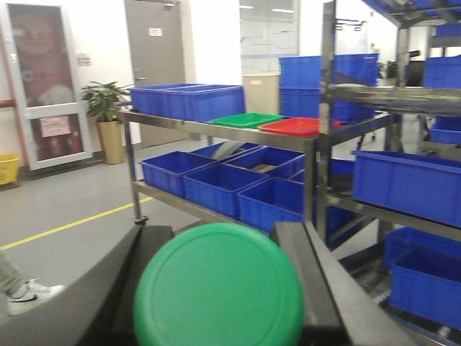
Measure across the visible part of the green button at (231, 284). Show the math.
True size ≈ 3.2 cm
Edges: (138, 284), (300, 284)
Size in the image = 300 − 138 = 162 px
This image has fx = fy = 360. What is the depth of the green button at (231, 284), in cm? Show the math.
Distance = focal length × true size / size in the image = 360 × 3.2 / 162 = 7.1 cm
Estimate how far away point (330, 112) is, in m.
1.264
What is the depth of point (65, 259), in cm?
230.0
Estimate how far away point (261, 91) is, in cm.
201.6
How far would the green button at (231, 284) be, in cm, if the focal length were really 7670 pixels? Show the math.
Distance = focal length × true size / size in the image = 7670 × 3.2 / 162 = 151.5 cm
